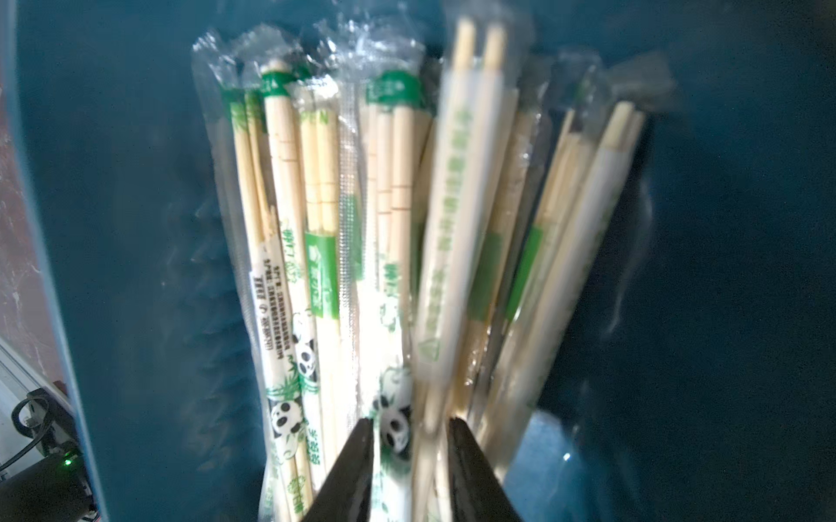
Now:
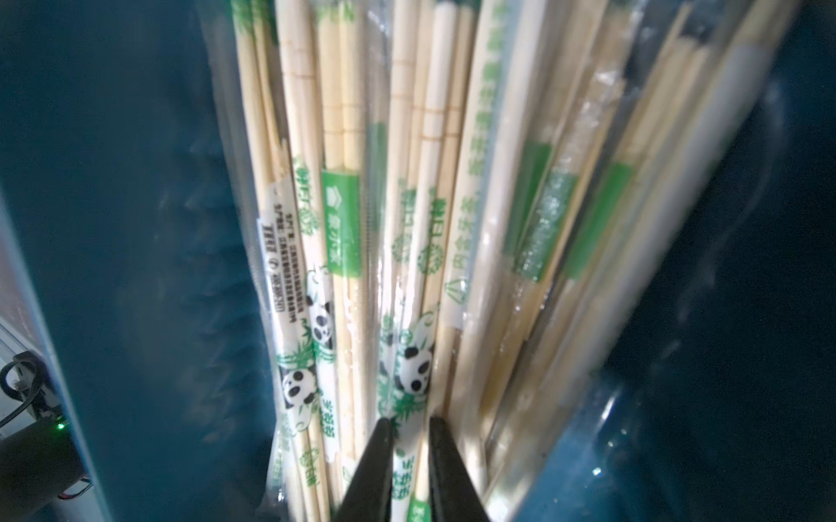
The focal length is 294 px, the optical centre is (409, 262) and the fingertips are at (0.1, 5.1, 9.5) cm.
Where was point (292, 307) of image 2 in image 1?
[279, 345]
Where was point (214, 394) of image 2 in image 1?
[212, 424]
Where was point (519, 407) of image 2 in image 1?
[478, 433]
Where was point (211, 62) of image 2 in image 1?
[213, 152]
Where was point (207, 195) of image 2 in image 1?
[210, 250]
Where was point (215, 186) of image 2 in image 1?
[215, 243]
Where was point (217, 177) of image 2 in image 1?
[216, 236]
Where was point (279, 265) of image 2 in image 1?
[268, 309]
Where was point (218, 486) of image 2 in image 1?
[212, 513]
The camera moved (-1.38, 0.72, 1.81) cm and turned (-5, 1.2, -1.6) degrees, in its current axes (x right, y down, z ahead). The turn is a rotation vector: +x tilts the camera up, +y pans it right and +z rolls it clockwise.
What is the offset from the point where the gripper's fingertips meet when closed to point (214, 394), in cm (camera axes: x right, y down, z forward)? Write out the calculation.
Same point in image 1: (212, 424)
Lens distortion: small
With the camera's turn undone = (212, 424) rotated by (5, -1.2, 1.6) degrees = (208, 389)
Shift in x = 208 - 214 = -6 px, too small to triangulate
Estimated depth ≈ 11.8 cm
Right of the camera ≈ -7.8 cm
Down from the camera ≈ 5.0 cm
From the fingertips = (right, down, depth) - fingertips = (-7.8, 5.0, 11.8) - (0.1, 5.1, 9.5) = (-7.9, -0.1, 2.3) cm
If I closed now, would that point be between the fingertips? no
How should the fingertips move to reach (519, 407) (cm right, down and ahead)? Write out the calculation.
Same point in image 1: (478, 433)
Lens distortion: small
With the camera's turn undone = (478, 433) rotated by (5, -1.2, 1.6) degrees = (464, 401)
Shift in x = 464 - 519 = -55 px
Pixels from centre = 464 - 409 = 55 px
Depth = (focal length * move right - pixels from centre * move ahead) / shift = (294 * (-1.38) - 55 * 1.81) / (-55) = (-405.72 - 99.55) / (-55) = -505.27 / (-55) = 9.2 cm
Right of the camera ≈ 3.5 cm
Down from the camera ≈ 4.3 cm
From the fingertips = (right, down, depth) - fingertips = (3.5, 4.3, 9.2) - (0.1, 5.1, 9.5) = (3.4, -0.8, -0.3) cm
If I closed now, would that point be between the fingertips? maybe
